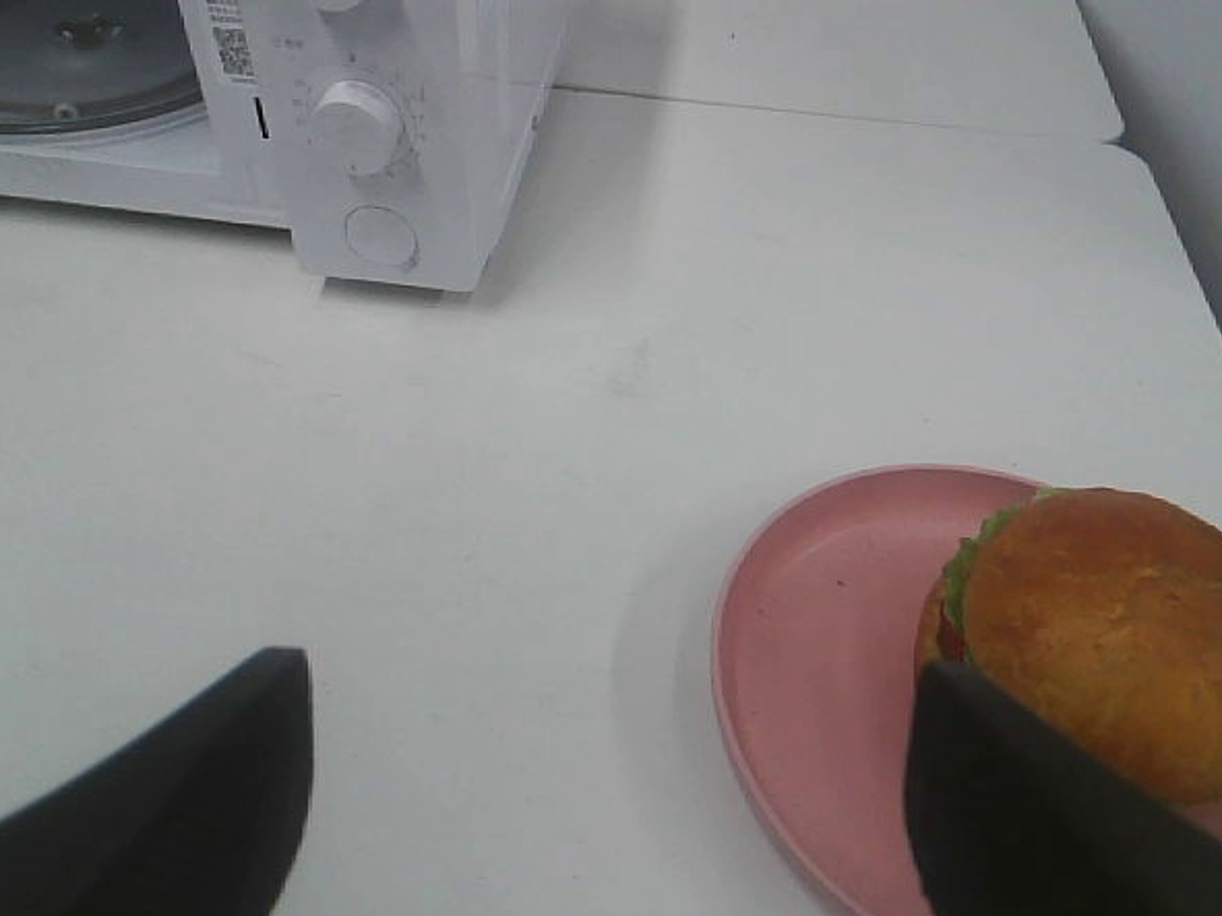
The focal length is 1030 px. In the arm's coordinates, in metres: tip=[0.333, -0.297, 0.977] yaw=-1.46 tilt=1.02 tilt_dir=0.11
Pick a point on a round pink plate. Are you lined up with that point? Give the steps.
Round pink plate: pixel (830, 664)
Spot straight below the gripper: below the picture
Offset right in the picture ≈ 0.088 m
Offset up in the picture ≈ 0.128 m
Picture right, in the arm's axes = (cos(yaw), sin(yaw)) = (cos(-1.46), sin(-1.46)) = (0.111, -0.994)
Picture up, in the arm's axes = (-sin(yaw), cos(yaw)) = (0.994, 0.111)
Move = offset right · picture right + offset up · picture up = 0.088 · (0.111, -0.994) + 0.128 · (0.994, 0.111) = (0.137, -0.073) m
Target = tip + move = (0.333, -0.297) + (0.137, -0.073) = (0.470, -0.370) m
Distance to move = √(0.137² + (-0.073)²) = 0.155 m
Lined up (within 0.02 m)? 0.155 ≥ 0.02, so no
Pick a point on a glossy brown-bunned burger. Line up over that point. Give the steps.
Glossy brown-bunned burger: pixel (1121, 633)
Spot straight below the gripper: below the picture
Offset right in the picture ≈ 0.150 m
Offset up in the picture ≈ 0.092 m
Picture right, in the arm's axes = (cos(yaw), sin(yaw)) = (cos(-1.46), sin(-1.46)) = (0.111, -0.994)
Picture up, in the arm's axes = (-sin(yaw), cos(yaw)) = (0.994, 0.111)
Move = offset right · picture right + offset up · picture up = 0.150 · (0.111, -0.994) + 0.092 · (0.994, 0.111) = (0.108, -0.139) m
Target = tip + move = (0.333, -0.297) + (0.108, -0.139) = (0.441, -0.436) m
Distance to move = √(0.108² + (-0.139)²) = 0.176 m
Lined up already (within 0.02 m)? 0.176 ≥ 0.02, so no
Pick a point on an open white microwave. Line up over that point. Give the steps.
Open white microwave: pixel (406, 125)
Spot straight below the gripper: below the picture
Offset right in the picture ≈ -0.086 m
Offset up in the picture ≈ 0.351 m
Picture right, in the arm's axes = (cos(yaw), sin(yaw)) = (cos(-1.46), sin(-1.46)) = (0.111, -0.994)
Picture up, in the arm's axes = (-sin(yaw), cos(yaw)) = (0.994, 0.111)
Move = offset right · picture right + offset up · picture up = -0.086 · (0.111, -0.994) + 0.351 · (0.994, 0.111) = (0.339, 0.124) m
Target = tip + move = (0.333, -0.297) + (0.339, 0.124) = (0.672, -0.173) m
Distance to move = √(0.339² + 0.124²) = 0.361 m
Lined up already (within 0.02 m)? 0.361 ≥ 0.02, so no
